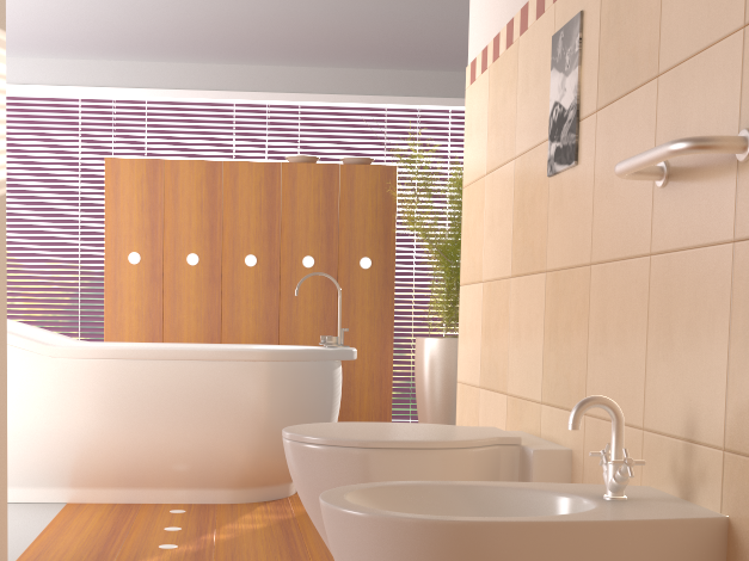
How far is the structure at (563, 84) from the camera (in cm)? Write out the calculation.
Edges: (567, 21), (562, 171)
Physical size ≈ 28.6 cm
Size in pixels = √((567 − 562)² + (171 − 21)²) = 150 px
Focal length ≈ 1060 px
Distance = focal length × physical size ÷ size in pixels = 1060 × 28.6 ÷ 150 = 202.1 cm
